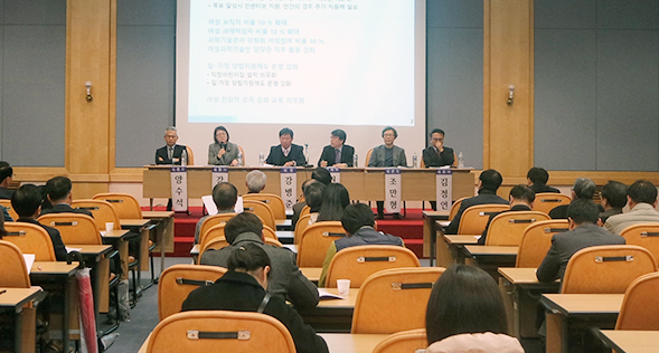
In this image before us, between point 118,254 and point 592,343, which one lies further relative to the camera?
point 118,254

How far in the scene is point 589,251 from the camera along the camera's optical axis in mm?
3880

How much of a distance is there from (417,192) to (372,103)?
6.80 feet

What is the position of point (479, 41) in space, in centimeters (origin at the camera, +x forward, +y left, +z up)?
(1172, -212, 191)

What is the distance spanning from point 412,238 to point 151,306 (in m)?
3.97

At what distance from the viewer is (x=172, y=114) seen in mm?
11503

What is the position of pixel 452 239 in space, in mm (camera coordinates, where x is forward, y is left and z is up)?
(5980, -891, -459)

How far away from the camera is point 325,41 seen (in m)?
11.3

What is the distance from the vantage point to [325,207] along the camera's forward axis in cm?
541

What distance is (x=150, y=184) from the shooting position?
9.63 metres

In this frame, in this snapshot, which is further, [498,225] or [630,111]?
[630,111]

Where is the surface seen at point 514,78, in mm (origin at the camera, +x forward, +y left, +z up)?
(11741, -2612, 1386)

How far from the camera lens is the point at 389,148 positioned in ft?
34.9

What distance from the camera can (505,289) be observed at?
5.22 m

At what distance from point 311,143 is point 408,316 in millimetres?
8186

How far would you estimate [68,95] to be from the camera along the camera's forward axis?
11516 mm

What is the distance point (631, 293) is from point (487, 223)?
9.60ft

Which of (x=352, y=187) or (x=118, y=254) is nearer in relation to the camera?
(x=118, y=254)

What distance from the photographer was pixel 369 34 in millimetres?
11299

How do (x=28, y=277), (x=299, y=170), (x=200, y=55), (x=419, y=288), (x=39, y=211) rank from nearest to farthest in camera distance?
(x=419, y=288)
(x=28, y=277)
(x=39, y=211)
(x=299, y=170)
(x=200, y=55)

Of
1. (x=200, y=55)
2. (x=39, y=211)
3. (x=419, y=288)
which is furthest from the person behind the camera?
(x=200, y=55)

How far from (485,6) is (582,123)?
2.17m

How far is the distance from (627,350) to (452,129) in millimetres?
8986
